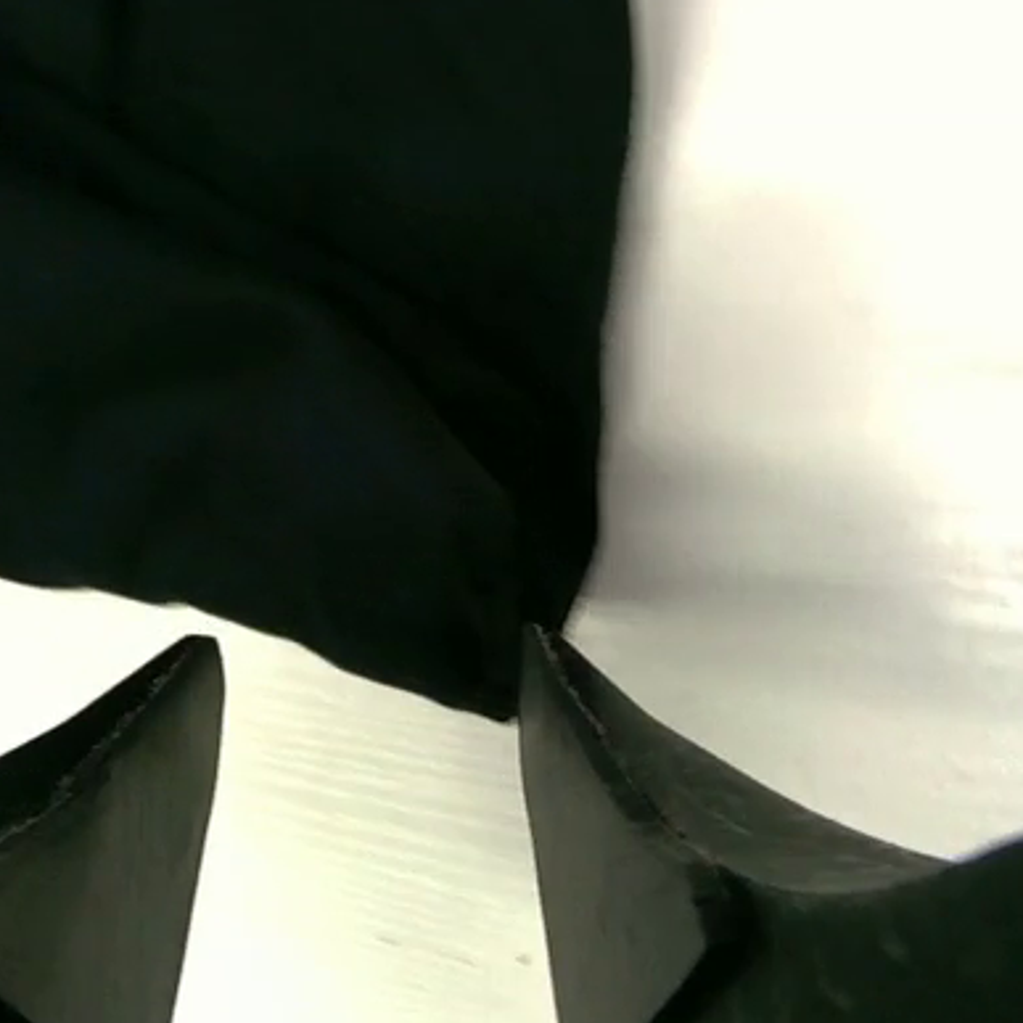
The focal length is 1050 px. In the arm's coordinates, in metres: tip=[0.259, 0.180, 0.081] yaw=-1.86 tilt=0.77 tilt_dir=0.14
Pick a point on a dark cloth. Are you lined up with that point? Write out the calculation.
Dark cloth: pixel (138, 239)
Spot straight below the gripper: (430, 613)
Gap right in the image: about -0.047 m
Gap up in the image: about 0.061 m
Image right, in the arm's axes = (cos(yaw), sin(yaw)) = (cos(-1.86), sin(-1.86)) = (-0.285, -0.958)
Image up, in the arm's axes = (-sin(yaw), cos(yaw)) = (0.958, -0.285)
Move = gap right * image right + gap up * image up = -0.047 * (-0.285, -0.958) + 0.061 * (0.958, -0.285) = (0.072, 0.028) m
Target = tip + move = (0.259, 0.180) + (0.072, 0.028) = (0.331, 0.208) m
Distance to move = sqrt(0.072^2 + 0.028^2) = 0.077 m
Lined up (within 0.02 m)? 0.077 >= 0.02, so no
